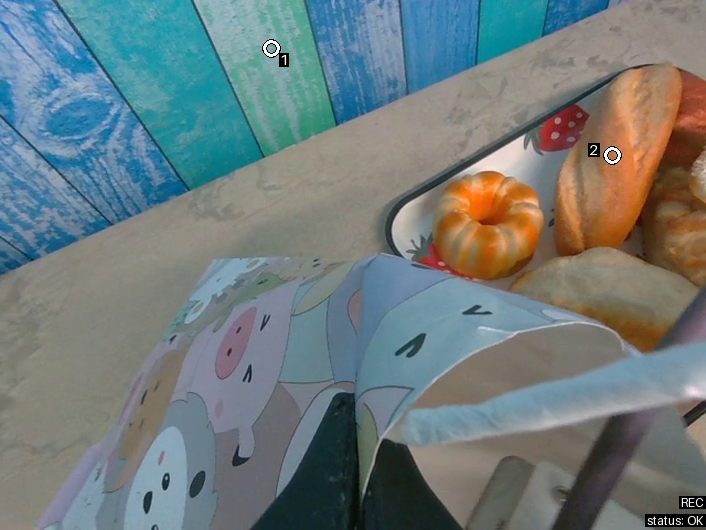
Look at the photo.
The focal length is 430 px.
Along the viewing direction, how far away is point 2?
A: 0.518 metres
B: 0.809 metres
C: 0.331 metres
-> C
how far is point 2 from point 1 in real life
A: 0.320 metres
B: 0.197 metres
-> A
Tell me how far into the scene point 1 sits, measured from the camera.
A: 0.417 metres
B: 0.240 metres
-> A
